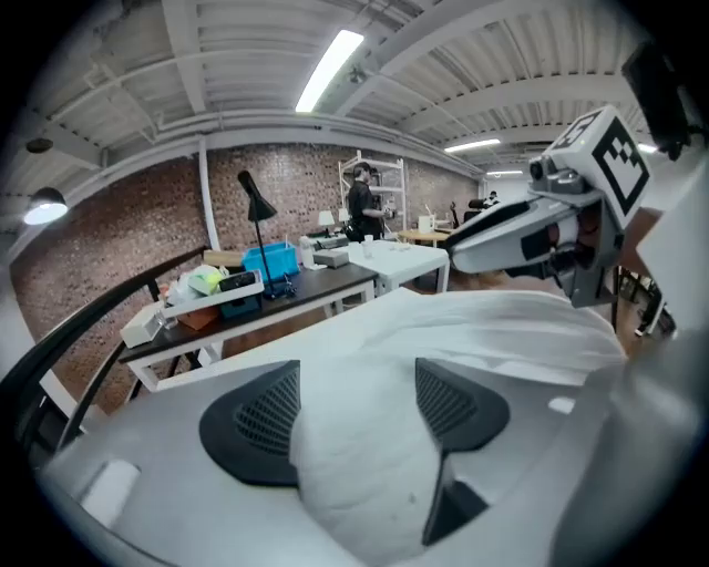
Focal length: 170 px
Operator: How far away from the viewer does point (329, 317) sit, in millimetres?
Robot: Around 1565 millimetres.
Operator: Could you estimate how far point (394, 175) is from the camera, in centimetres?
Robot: The depth is 320 centimetres.
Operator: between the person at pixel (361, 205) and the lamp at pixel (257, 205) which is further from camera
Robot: That would be the person.
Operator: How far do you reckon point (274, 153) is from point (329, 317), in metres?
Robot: About 2.56 metres.
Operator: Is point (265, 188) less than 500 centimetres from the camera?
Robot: Yes.
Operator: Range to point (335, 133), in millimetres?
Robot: It's roughly 2395 millimetres from the lens.
